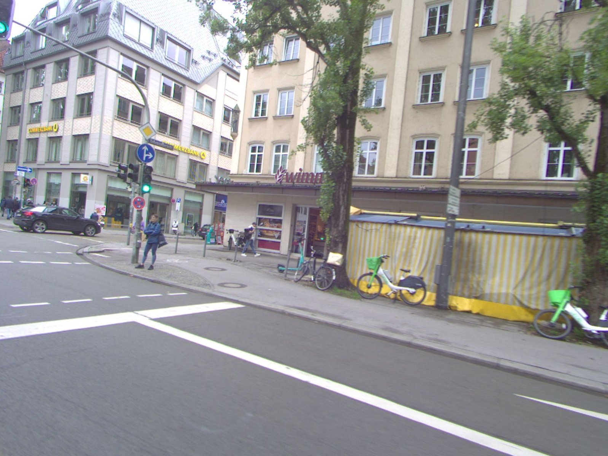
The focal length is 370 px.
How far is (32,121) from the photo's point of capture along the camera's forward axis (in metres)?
37.4

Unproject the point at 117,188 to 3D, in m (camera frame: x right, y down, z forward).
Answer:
(-15.95, -3.25, 32.42)

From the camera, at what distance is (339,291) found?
10.4 m

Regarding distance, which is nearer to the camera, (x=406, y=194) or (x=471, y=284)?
(x=471, y=284)

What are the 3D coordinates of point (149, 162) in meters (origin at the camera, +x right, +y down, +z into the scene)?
(-5.04, -2.06, 12.29)

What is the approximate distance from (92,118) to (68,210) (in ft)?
26.2

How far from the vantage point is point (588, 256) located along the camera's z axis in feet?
25.4

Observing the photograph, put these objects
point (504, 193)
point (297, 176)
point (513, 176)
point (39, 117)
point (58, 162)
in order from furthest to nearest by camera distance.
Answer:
point (39, 117) → point (58, 162) → point (297, 176) → point (513, 176) → point (504, 193)

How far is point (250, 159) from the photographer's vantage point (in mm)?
22199

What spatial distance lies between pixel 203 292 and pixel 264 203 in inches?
499

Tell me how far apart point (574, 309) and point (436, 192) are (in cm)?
782

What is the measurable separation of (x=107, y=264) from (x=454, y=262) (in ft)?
34.0

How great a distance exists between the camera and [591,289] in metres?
7.73

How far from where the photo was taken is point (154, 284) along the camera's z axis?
30.3 ft

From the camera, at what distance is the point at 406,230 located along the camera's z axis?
10.6 metres

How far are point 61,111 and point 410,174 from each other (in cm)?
3298

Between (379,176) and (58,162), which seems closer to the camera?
(379,176)

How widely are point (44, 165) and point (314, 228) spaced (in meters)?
27.9

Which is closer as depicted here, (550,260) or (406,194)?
(550,260)

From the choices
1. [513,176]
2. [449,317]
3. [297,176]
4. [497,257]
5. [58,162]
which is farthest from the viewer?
[58,162]

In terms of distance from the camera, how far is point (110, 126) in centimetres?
3098

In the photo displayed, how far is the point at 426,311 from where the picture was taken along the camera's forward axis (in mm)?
8852

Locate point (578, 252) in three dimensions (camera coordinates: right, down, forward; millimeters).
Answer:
(5877, 505, 7990)
